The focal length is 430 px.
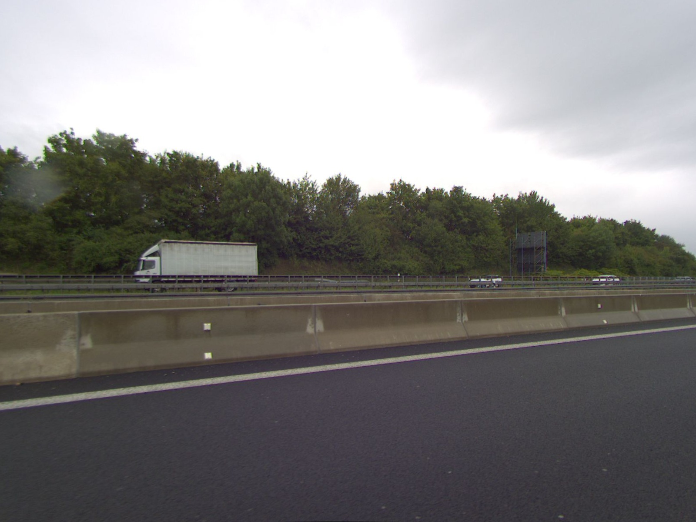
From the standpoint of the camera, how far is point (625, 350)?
26.0 feet

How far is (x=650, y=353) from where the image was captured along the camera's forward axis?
302 inches

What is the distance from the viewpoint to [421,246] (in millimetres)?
58623

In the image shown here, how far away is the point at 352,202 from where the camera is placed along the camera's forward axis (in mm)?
55963

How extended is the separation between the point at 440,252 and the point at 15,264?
151 feet

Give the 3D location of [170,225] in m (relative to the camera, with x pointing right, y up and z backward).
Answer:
(-18.11, 3.45, -43.33)

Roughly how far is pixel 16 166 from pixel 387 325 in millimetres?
42803

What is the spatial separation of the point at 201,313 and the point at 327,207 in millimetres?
46249

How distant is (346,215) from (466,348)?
45.5 metres

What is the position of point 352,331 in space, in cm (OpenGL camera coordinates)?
(7, -123, -776)

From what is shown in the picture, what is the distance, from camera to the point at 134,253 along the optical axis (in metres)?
38.5

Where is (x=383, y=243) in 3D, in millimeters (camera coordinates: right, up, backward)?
(4586, 2139, -56138)

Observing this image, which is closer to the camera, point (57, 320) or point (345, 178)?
point (57, 320)

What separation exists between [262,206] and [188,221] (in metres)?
8.36

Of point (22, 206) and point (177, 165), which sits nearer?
point (22, 206)

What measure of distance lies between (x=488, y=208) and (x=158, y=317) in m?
68.1

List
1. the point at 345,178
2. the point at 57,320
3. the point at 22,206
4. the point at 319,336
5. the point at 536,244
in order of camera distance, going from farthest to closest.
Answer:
the point at 536,244, the point at 345,178, the point at 22,206, the point at 319,336, the point at 57,320

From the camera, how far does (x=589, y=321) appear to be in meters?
11.5

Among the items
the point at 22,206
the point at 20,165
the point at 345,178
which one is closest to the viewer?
the point at 22,206

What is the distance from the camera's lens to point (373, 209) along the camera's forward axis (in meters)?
64.0

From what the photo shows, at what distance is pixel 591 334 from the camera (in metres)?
9.52

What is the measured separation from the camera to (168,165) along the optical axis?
43.0m

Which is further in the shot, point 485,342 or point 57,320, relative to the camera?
point 485,342
